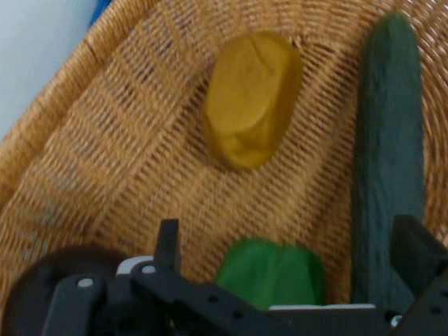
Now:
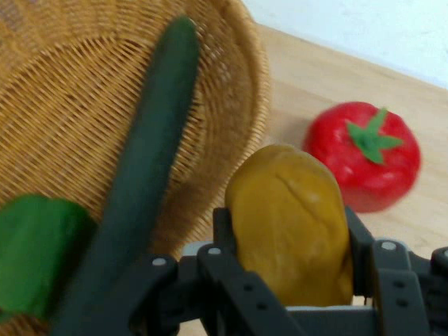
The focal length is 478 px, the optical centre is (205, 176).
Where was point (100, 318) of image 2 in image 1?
on the gripper
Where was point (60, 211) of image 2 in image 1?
[304, 259]
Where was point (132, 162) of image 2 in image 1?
[389, 196]
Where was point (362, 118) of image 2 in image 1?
out of view
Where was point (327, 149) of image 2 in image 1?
out of view
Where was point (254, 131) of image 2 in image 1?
out of view
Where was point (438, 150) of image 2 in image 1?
out of view
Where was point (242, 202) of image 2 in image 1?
out of view
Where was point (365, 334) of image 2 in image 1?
on the gripper
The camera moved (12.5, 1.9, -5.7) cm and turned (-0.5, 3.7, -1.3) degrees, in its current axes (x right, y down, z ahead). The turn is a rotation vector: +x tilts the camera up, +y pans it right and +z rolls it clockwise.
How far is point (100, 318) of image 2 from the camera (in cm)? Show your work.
Match in image 1: it moves with the camera, so can't triangulate
Depth ≈ 11.5 cm
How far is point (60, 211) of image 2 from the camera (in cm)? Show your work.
Match in image 1: (304, 259)
Lens distortion: small
Corrected for the turn = (304, 259) rotated by (0.5, -3.7, 1.3) degrees = (270, 256)
Shift in x = 270 − 60 = 210 px
Pixels from centre = 270 − 205 = 65 px
Depth = (focal length × move right − pixels from centre × move ahead) / shift = (478 × 12.5 − 65 × (-5.7)) / 210 = (5975 − (-370.5)) / 210 = 6345.5 / 210 = 30.2 cm
